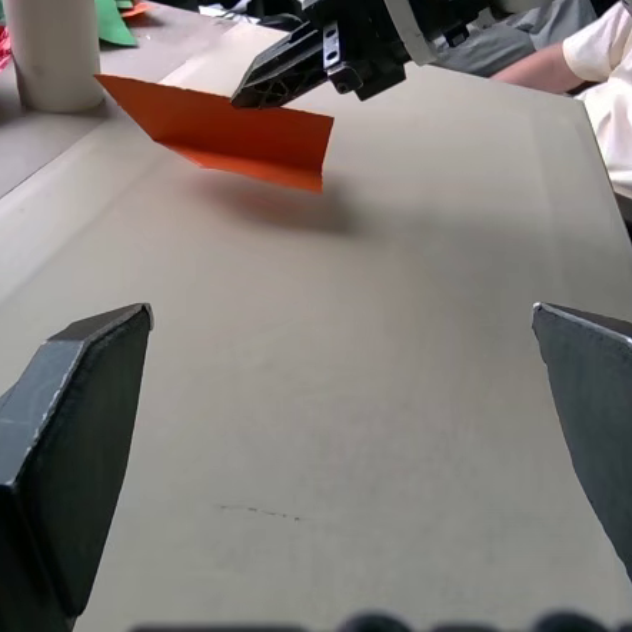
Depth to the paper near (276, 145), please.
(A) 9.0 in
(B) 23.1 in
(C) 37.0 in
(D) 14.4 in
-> (D)
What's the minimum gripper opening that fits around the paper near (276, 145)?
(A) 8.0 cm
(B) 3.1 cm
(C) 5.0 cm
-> (C)
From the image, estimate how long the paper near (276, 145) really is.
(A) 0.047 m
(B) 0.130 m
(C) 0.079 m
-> (B)
